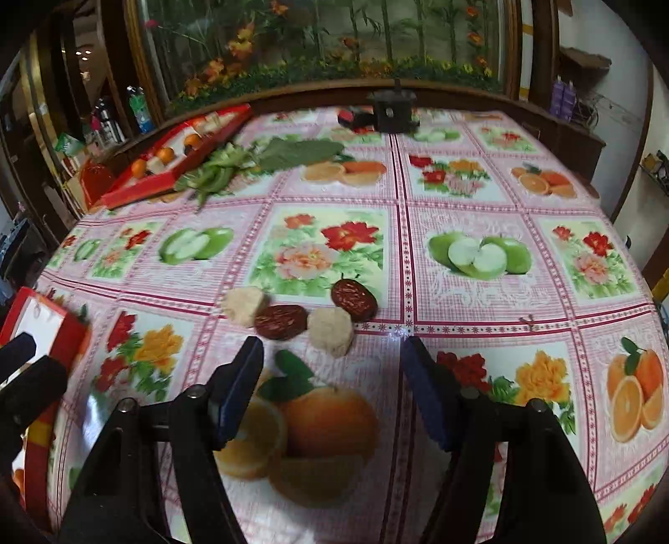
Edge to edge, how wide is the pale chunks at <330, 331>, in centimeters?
2.0 centimeters
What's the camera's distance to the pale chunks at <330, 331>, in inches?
4.3 inches
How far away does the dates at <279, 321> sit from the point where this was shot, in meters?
0.118 meters
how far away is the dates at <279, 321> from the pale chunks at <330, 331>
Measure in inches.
1.0 inches
